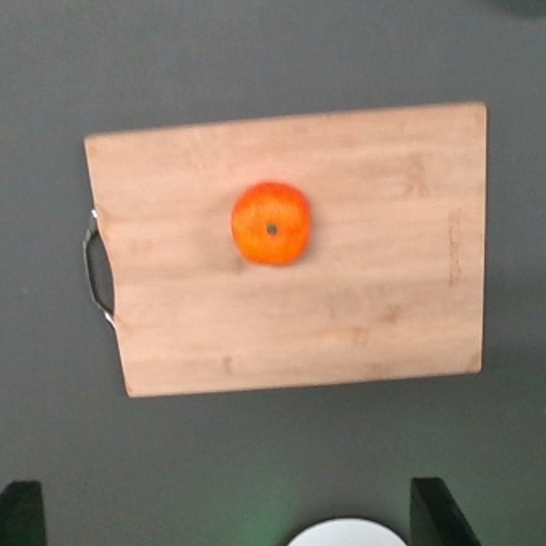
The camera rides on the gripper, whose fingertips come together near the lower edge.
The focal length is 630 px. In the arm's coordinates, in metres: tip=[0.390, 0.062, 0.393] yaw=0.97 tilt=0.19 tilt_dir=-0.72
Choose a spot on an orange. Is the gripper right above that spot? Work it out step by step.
Orange: pixel (273, 226)
Going straight down, the gripper lands at: (264, 244)
Gap right in the picture ≈ 0.006 m
Gap up in the picture ≈ 0.014 m
Picture right, in the arm's axes = (cos(yaw), sin(yaw)) = (cos(0.97), sin(0.97)) = (0.565, 0.825)
Picture up, in the arm's axes = (-sin(yaw), cos(yaw)) = (-0.825, 0.565)
Move = gap right × picture right + gap up × picture up = 0.006 × (0.565, 0.825) + 0.014 × (-0.825, 0.565) = (-0.008, 0.013) m
New position = tip + move = (0.390, 0.062) + (-0.008, 0.013) = (0.382, 0.075) m
Distance to move = √((-0.008)² + 0.013²) = 0.015 m
Lined up (within 0.02 m)? 0.015 < 0.02, so yes
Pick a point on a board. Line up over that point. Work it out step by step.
Board: pixel (394, 326)
Going straight down, the gripper lands at: (264, 244)
Gap right in the picture ≈ 0.113 m
Gap up in the picture ≈ -0.090 m
Picture right, in the arm's axes = (cos(yaw), sin(yaw)) = (cos(0.97), sin(0.97)) = (0.565, 0.825)
Picture up, in the arm's axes = (-sin(yaw), cos(yaw)) = (-0.825, 0.565)
Move = gap right × picture right + gap up × picture up = 0.113 × (0.565, 0.825) + (-0.090) × (-0.825, 0.565) = (0.138, 0.042) m
New position = tip + move = (0.390, 0.062) + (0.138, 0.042) = (0.528, 0.104) m
Distance to move = √(0.138² + 0.042²) = 0.144 m
Lined up before moving (within 0.02 m)? 0.144 ≥ 0.02, so no
